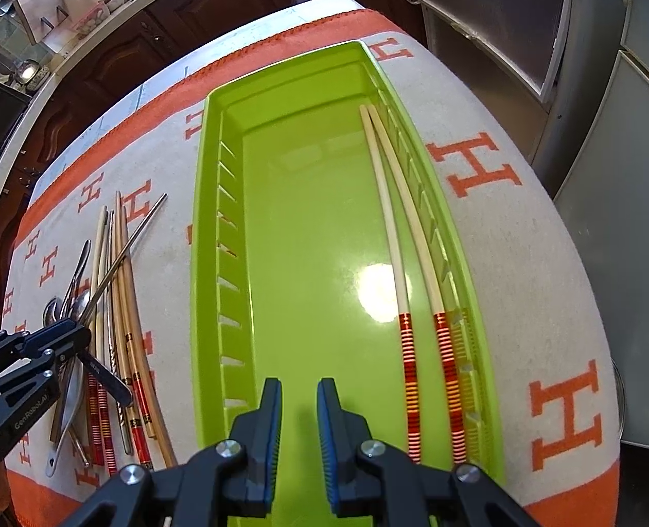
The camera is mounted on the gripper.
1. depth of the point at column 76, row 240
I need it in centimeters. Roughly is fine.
Around 27 centimeters.
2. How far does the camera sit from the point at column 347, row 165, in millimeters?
Around 194 millimeters.
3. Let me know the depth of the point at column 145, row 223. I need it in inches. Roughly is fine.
Around 9 inches.
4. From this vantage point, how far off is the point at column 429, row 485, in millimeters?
Around 63 millimeters.
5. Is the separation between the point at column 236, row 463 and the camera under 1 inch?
Nope.
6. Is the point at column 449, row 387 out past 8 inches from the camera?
Nope.
